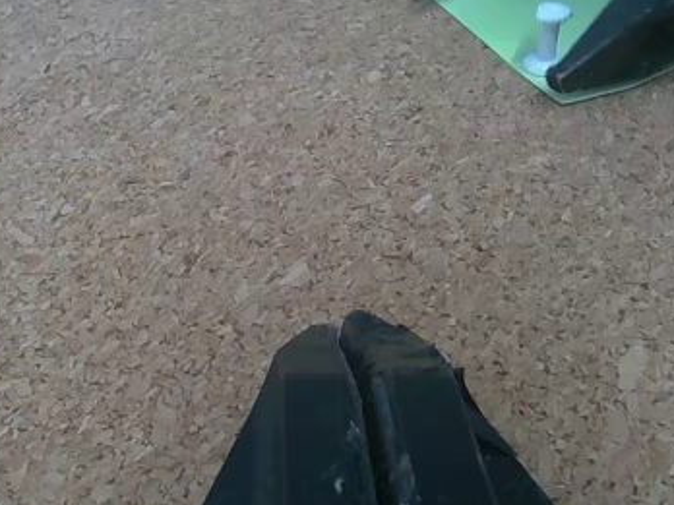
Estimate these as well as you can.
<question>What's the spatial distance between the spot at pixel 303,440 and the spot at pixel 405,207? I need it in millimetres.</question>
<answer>Approx. 63 mm.</answer>
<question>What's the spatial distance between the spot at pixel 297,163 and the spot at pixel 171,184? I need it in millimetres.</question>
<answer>Approx. 22 mm.</answer>
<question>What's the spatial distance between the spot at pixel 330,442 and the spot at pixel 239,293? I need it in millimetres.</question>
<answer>Approx. 48 mm.</answer>
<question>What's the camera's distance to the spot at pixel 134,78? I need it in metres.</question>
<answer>Approx. 0.150 m.</answer>
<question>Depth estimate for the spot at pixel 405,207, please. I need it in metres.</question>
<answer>Approx. 0.126 m.</answer>
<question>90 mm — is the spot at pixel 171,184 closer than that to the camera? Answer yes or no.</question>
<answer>No.</answer>
